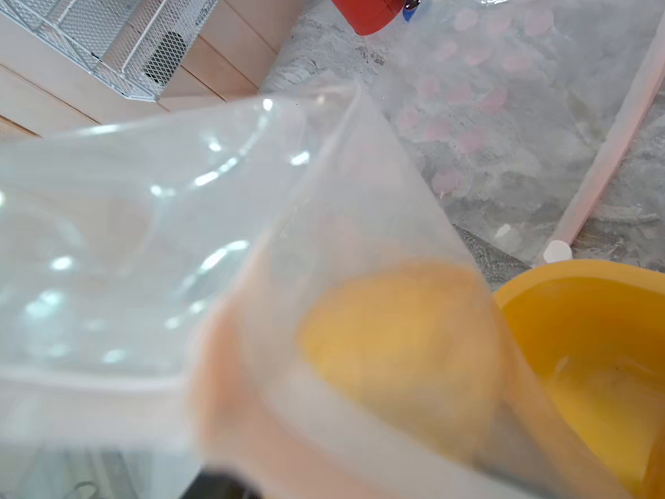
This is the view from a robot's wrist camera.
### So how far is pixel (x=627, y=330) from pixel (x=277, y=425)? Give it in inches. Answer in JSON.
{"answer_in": 6.8}

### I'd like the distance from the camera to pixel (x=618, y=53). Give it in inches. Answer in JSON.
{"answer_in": 9.5}

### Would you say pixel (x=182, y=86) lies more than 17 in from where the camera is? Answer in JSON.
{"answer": true}

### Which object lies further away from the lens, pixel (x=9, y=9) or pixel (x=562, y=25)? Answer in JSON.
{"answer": "pixel (x=9, y=9)"}

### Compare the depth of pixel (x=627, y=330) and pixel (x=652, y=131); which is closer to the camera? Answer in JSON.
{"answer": "pixel (x=627, y=330)"}

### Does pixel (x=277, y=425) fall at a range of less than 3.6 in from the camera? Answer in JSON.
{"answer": true}

